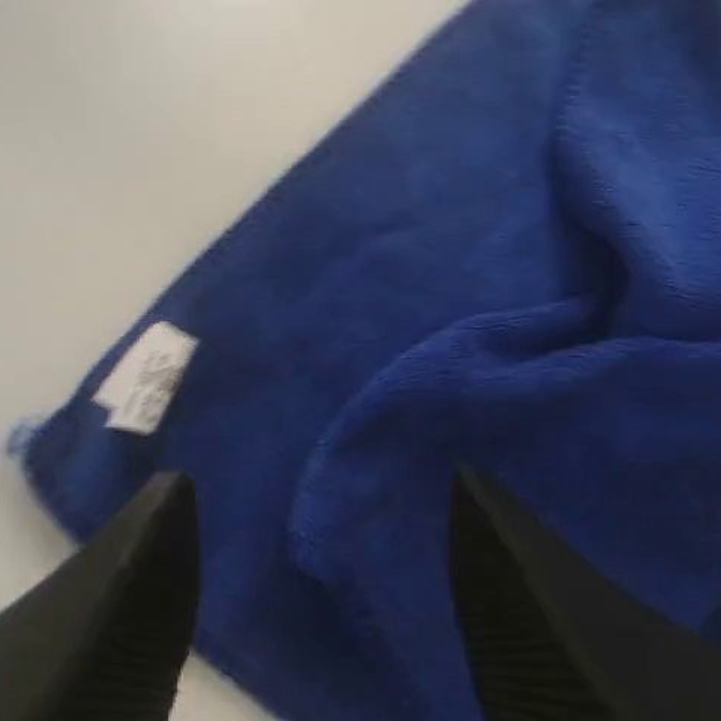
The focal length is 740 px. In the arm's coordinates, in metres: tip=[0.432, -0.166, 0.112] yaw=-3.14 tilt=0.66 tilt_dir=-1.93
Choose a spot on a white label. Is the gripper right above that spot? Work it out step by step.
White label: pixel (146, 380)
Where the gripper would land: (232, 521)
Offset right in the picture: about -0.026 m
Offset up in the picture: about 0.037 m
Picture right, in the arm's axes = (cos(yaw), sin(yaw)) = (cos(-3.14), sin(-3.14)) = (-1.000, -0.002)
Picture up, in the arm's axes = (-sin(yaw), cos(yaw)) = (0.002, -1.000)
Move = offset right * picture right + offset up * picture up = -0.026 * (-1.000, -0.002) + 0.037 * (0.002, -1.000) = (0.026, -0.037) m
New position = tip + move = (0.432, -0.166) + (0.026, -0.037) = (0.458, -0.203) m
Length of the move = sqrt(0.026^2 + (-0.037)^2) = 0.045 m
Lined up (within 0.02 m)? 0.045 >= 0.02, so no
